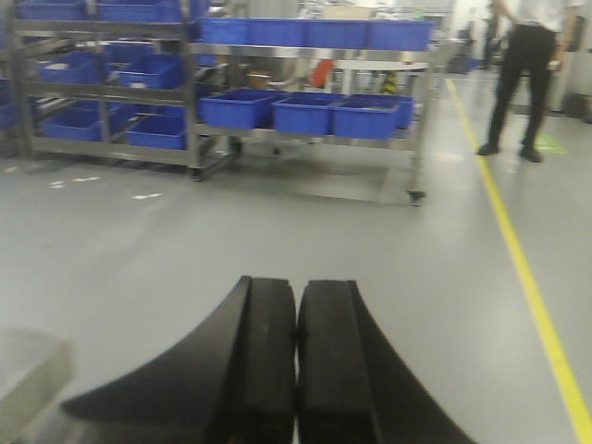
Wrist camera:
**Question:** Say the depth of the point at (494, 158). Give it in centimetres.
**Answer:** I'd estimate 362.3 cm.

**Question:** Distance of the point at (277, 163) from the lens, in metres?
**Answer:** Somewhere near 3.457 m.

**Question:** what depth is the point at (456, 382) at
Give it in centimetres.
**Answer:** Somewhere near 138.1 cm.

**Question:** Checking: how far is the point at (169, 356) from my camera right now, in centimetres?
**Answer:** 8.3 cm.

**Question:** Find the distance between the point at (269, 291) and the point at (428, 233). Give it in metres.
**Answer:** It comes to 2.362 m.

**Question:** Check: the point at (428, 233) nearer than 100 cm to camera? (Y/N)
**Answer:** N.

